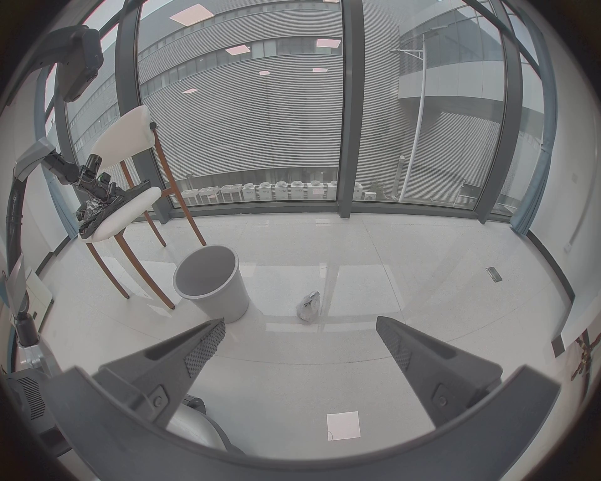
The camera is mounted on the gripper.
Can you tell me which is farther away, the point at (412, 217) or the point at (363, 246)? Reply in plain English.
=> The point at (412, 217), by depth.
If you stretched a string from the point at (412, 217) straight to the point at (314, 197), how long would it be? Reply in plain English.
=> That's roughly 79.1 cm.
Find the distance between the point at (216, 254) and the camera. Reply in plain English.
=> Estimated at 57.3 cm.
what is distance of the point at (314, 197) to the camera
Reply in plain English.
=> 118.5 cm, roughly.
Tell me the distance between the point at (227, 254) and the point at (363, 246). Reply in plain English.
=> About 69.2 cm apart.
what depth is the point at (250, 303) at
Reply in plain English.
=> The camera is 62.8 cm from the point at (250, 303).
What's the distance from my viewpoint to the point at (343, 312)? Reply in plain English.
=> Estimated at 58.7 cm.
